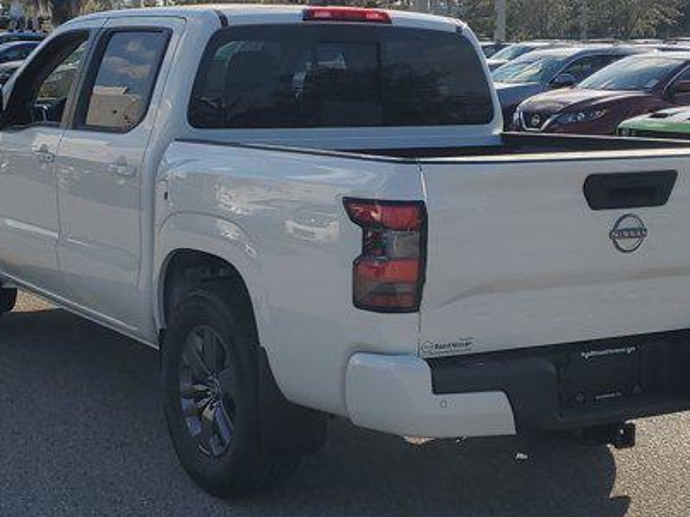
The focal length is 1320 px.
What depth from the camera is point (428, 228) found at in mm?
4108

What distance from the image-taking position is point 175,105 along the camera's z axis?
18.3 ft

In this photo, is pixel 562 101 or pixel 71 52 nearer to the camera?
pixel 71 52

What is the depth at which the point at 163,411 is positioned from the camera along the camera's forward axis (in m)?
5.67

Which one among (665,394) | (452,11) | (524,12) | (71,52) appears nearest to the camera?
(665,394)

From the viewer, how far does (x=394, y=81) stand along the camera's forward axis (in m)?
6.13

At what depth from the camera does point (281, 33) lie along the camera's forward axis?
5.82 metres

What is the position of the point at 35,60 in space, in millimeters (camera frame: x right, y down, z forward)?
(-1604, -1024, 6873)

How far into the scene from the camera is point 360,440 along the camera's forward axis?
5.85 m

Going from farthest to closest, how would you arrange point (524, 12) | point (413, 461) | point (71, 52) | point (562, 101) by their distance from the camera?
point (524, 12), point (562, 101), point (71, 52), point (413, 461)

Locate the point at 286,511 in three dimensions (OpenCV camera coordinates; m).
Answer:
(-0.22, 0.95, 5.00)

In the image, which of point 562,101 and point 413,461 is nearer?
point 413,461

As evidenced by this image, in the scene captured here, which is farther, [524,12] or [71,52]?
[524,12]

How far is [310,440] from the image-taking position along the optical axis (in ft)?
16.1

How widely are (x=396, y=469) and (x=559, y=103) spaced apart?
37.9ft

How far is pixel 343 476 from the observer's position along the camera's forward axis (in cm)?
538

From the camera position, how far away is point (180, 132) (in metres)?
5.56

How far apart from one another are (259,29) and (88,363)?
2.37 metres

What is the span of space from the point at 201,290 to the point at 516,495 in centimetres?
146

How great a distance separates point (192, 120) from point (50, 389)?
1837 millimetres

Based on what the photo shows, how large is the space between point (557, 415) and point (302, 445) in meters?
1.03

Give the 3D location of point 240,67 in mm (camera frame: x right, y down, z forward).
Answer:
(-453, -829, 5749)

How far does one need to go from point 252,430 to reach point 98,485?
0.81 m
